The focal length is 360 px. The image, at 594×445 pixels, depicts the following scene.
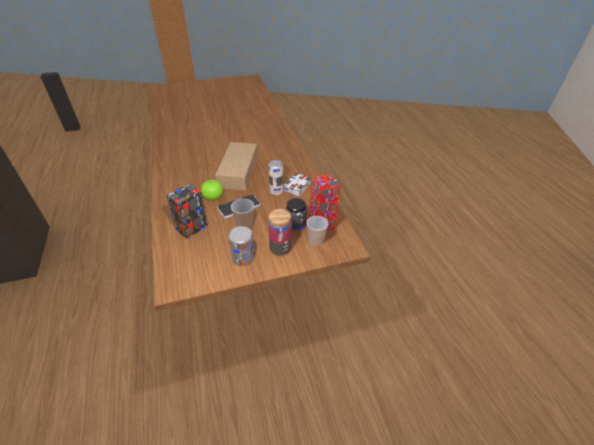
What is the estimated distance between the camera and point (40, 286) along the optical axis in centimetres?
204.7

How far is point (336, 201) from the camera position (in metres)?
1.205

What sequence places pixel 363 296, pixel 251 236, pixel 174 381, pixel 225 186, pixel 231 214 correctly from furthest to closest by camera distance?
pixel 363 296 → pixel 174 381 → pixel 225 186 → pixel 231 214 → pixel 251 236

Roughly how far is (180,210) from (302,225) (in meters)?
0.409

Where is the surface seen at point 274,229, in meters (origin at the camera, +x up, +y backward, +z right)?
(-0.021, -1.115, -0.070)

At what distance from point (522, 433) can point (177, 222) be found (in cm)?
166.6

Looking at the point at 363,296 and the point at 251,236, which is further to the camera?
the point at 363,296

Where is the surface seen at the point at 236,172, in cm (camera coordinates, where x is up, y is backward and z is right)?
(19.5, -142.3, -23.9)

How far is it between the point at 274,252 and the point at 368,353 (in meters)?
0.926

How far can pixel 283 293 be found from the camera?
2049mm

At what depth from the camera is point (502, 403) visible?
5.360 feet

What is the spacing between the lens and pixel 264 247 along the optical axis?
1.220 metres

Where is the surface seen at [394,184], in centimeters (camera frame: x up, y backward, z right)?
(29.3, -282.8, 76.3)

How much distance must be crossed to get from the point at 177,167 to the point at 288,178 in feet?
1.572

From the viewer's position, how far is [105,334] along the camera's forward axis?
183.9 centimetres

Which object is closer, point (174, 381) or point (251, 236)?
point (251, 236)

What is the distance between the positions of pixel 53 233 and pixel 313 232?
2014 millimetres

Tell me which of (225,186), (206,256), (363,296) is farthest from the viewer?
(363,296)

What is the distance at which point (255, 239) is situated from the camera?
124.8 centimetres

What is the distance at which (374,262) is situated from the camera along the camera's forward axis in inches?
87.90

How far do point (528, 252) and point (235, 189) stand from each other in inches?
77.52

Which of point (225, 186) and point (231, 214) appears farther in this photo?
point (225, 186)

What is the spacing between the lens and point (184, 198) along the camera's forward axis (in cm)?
115.3
